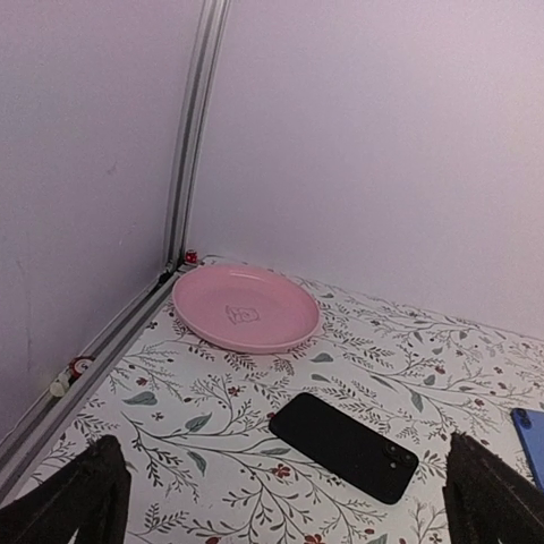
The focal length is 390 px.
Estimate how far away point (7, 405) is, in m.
0.30
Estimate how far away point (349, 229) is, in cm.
62.2
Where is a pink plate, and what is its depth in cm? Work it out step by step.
Position in the image: (245, 308)
Edges: (176, 309), (317, 309)
Apparent span = 317 - 176 = 141 px
True span ≈ 19.4 cm
Distance = focal length · true span / apparent span = 390 · 19.4 / 141 = 53.7 cm
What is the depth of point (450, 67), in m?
0.50
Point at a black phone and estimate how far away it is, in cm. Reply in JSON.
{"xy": [373, 464], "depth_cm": 32.9}
